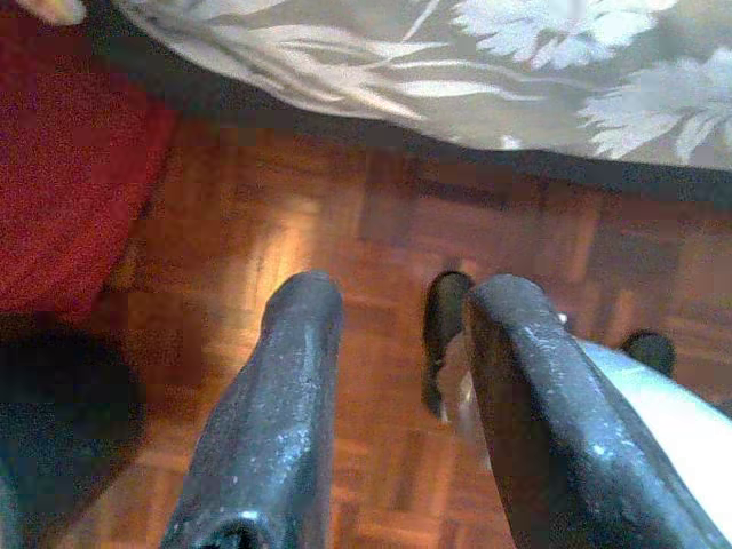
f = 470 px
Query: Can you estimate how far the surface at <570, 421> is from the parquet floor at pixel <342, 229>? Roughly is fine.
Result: ~23 in
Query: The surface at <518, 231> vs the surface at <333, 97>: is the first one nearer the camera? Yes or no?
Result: No
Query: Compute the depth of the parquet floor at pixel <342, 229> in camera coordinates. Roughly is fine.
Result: ~25 in
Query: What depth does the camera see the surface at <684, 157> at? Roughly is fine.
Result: ~14 in
